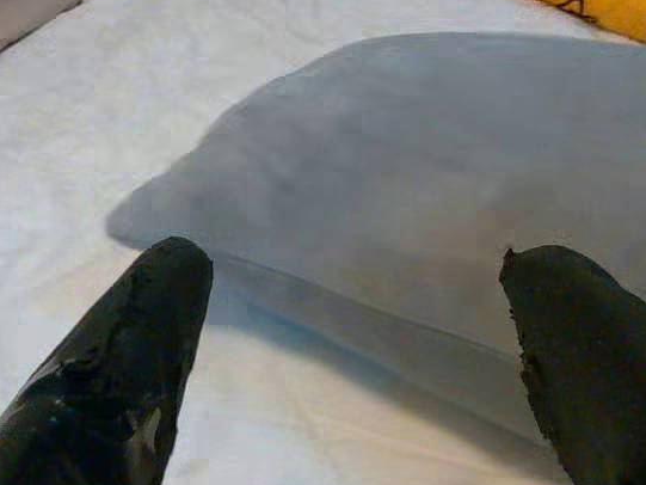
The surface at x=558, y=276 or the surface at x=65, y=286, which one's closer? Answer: The surface at x=558, y=276.
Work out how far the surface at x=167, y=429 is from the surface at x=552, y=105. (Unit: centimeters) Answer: About 19.7 cm.
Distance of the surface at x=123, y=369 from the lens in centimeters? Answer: About 6.3 cm.
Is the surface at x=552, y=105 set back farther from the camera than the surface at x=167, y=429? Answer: Yep.
